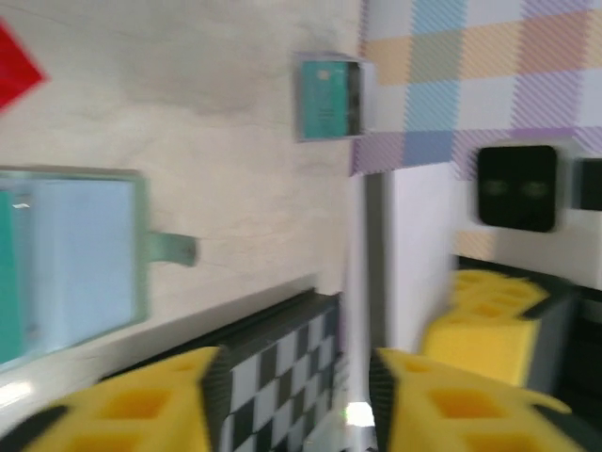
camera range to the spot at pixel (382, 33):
700 mm
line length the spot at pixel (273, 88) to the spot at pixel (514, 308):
346 mm
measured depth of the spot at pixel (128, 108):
247 mm
